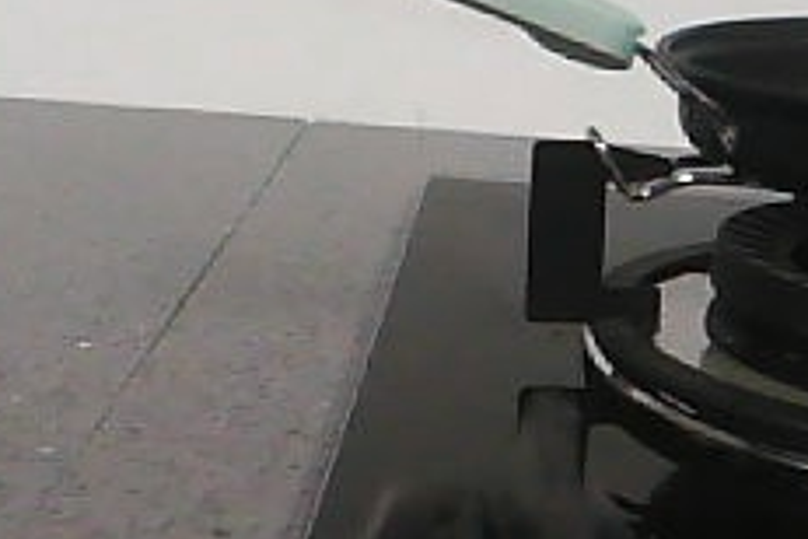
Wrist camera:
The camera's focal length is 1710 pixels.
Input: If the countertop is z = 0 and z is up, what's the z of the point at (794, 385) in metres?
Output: 0.015 metres.
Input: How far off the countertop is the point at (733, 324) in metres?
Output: 0.023 metres.
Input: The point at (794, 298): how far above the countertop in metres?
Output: 0.037 metres.
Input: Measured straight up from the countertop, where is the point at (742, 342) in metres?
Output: 0.020 metres.
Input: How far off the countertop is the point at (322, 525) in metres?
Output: 0.000 metres.
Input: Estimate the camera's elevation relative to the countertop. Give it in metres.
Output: 0.174 metres.
